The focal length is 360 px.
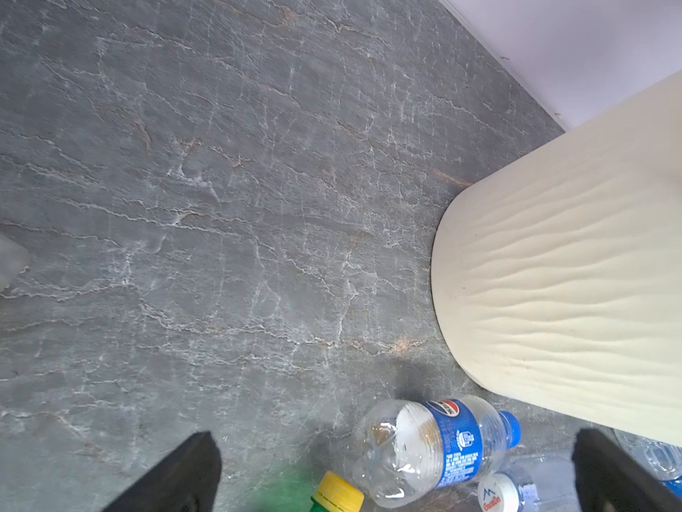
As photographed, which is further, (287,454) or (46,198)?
(287,454)

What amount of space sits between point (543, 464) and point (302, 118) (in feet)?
1.18

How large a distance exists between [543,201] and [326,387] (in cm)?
20.4

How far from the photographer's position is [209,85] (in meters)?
0.28

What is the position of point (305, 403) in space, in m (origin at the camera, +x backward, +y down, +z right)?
(-0.272, 0.102, -0.024)

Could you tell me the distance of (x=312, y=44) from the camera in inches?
12.58

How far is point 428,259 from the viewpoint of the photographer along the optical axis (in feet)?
1.12

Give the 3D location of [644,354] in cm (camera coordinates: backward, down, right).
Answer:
(-17.1, 4.9, 16.2)

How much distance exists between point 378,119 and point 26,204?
10.13 inches

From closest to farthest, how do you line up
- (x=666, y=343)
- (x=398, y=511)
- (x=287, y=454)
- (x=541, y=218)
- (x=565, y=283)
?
(x=666, y=343)
(x=565, y=283)
(x=541, y=218)
(x=287, y=454)
(x=398, y=511)

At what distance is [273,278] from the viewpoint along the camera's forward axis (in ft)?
0.91

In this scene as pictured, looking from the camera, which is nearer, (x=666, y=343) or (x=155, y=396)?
(x=666, y=343)

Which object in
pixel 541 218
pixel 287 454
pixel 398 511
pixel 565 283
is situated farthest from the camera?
pixel 398 511

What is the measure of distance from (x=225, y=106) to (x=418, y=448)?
0.27 m

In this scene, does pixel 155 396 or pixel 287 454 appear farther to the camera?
pixel 287 454

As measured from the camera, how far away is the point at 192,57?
27.4cm

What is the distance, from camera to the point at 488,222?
276 mm

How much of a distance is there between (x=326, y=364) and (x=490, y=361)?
13.7cm

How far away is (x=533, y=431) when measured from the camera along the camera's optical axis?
14.52 inches

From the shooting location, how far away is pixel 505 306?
0.25 meters

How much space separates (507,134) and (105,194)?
40.9 cm

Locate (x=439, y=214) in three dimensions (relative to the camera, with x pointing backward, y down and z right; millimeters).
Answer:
(-355, -40, 102)

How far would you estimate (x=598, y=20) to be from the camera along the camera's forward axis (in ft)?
1.26
